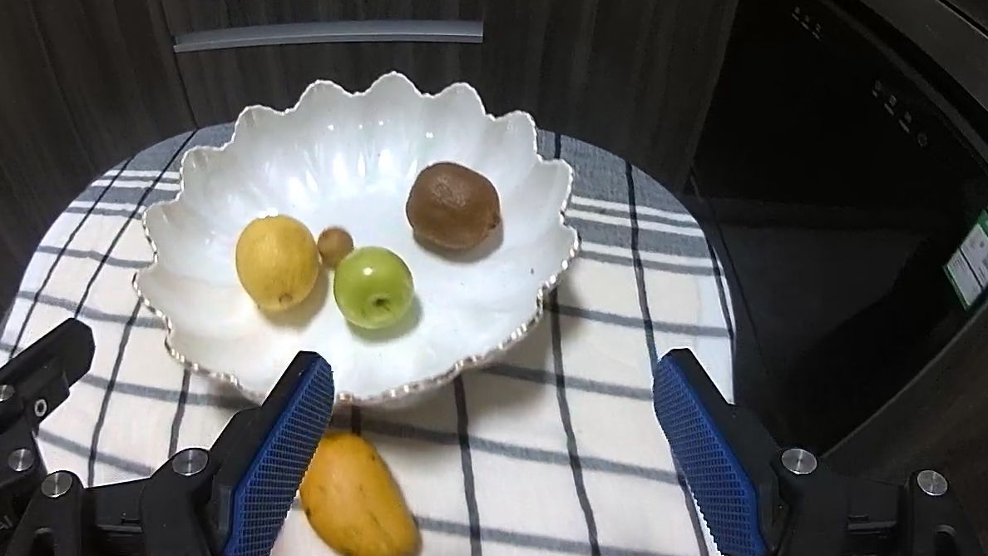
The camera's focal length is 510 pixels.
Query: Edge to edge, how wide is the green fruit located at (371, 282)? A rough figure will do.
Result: The real width of the green fruit located at (371, 282) is roughly 0.05 meters.
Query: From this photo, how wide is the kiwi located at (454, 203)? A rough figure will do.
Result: The real width of the kiwi located at (454, 203) is roughly 0.06 meters.
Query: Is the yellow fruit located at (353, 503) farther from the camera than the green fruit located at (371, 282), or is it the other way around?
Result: Between the yellow fruit located at (353, 503) and the green fruit located at (371, 282), the one lying at greater depth is the green fruit.
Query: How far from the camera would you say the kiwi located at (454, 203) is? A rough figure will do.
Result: Looking through the camera, the kiwi located at (454, 203) is about 0.32 meters away.
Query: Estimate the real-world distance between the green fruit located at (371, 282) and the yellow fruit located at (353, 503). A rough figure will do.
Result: The Euclidean distance from the green fruit located at (371, 282) to the yellow fruit located at (353, 503) measures 0.12 meters.
